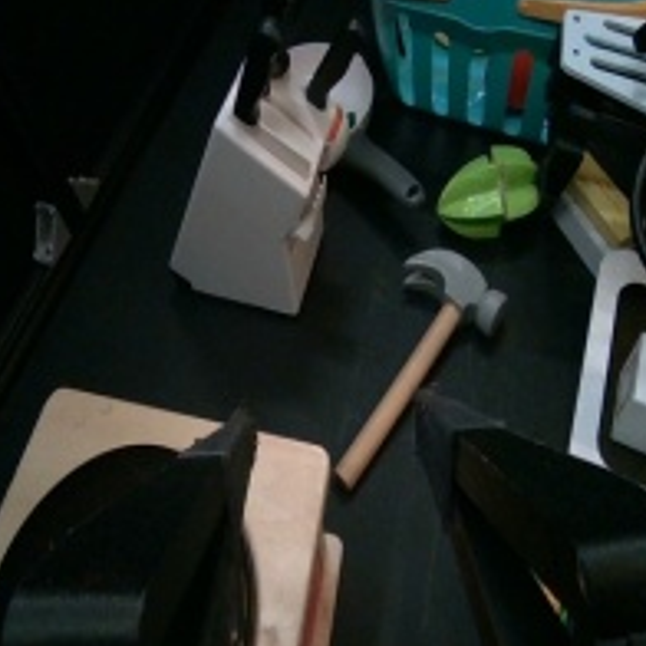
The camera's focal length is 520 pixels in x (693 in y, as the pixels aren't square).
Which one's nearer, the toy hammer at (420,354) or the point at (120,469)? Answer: point at (120,469)
